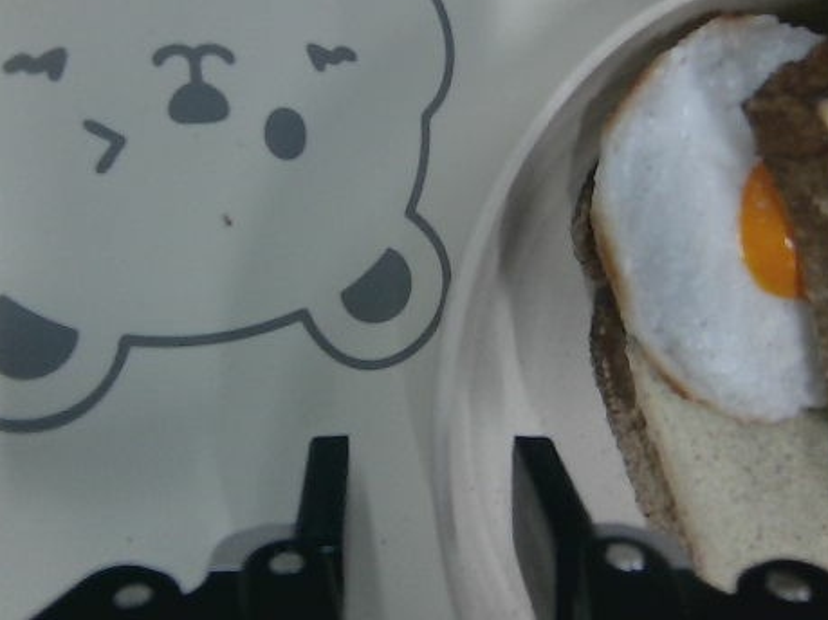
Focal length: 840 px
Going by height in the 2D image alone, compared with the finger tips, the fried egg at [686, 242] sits higher.
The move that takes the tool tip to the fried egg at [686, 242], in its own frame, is 0.06 metres to the right, 0.04 metres up and 0.02 metres forward.
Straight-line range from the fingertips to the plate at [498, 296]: 0.05 metres.
